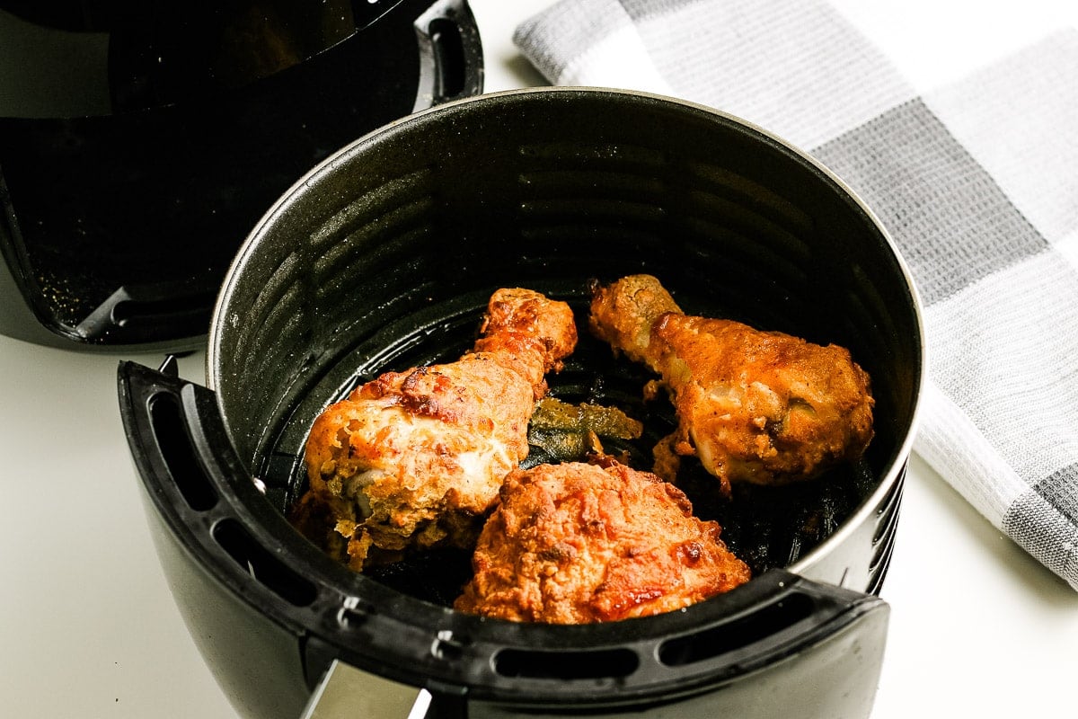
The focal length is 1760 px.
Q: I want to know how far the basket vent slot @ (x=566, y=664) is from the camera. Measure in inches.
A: 16.8 in
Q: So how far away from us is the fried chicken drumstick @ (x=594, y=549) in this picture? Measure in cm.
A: 48.3 cm
